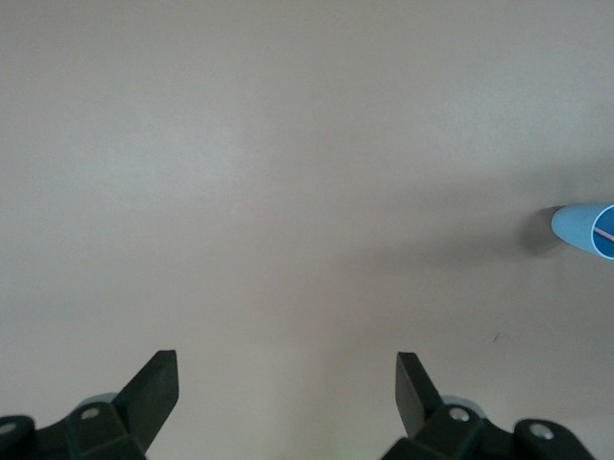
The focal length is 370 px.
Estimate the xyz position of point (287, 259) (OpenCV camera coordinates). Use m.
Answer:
(-0.037, 0.041, 0.607)

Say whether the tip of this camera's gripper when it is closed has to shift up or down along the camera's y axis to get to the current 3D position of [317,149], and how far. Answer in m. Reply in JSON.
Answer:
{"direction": "up", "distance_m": 0.194}

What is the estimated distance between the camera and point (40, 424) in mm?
647

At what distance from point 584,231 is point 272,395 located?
1.799 ft

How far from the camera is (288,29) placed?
1.812 feet

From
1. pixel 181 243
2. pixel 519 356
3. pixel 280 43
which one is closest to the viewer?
pixel 280 43

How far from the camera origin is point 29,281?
60.7cm

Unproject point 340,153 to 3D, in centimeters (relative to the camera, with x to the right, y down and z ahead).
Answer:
(4.7, -12.6, 58.2)

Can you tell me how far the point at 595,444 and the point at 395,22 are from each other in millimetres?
804

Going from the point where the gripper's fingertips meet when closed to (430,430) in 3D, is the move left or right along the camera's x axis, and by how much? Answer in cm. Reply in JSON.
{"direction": "right", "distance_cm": 4.3}

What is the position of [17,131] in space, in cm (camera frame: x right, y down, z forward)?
(-45.2, -15.9, 57.0)

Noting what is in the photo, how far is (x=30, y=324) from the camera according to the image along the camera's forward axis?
0.618 m

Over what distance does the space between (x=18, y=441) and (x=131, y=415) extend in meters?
0.028

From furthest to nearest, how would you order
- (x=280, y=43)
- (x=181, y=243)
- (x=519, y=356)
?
(x=519, y=356)
(x=181, y=243)
(x=280, y=43)

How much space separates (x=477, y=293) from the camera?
0.621m

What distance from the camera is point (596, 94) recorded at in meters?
0.574

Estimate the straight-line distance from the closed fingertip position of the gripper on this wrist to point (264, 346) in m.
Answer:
0.488

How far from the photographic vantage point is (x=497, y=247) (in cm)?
60.9

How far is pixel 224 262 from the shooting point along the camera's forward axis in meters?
0.606

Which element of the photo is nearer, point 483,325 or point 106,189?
point 106,189

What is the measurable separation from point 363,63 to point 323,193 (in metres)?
0.205

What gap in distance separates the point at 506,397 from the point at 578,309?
19.6cm

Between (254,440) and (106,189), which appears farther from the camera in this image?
(254,440)

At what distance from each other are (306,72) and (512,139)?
1.114 feet

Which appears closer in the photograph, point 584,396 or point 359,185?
point 359,185

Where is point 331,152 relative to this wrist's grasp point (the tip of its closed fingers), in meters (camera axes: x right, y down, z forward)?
(0.044, -0.189, 0.417)

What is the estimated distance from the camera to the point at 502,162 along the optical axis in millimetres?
588
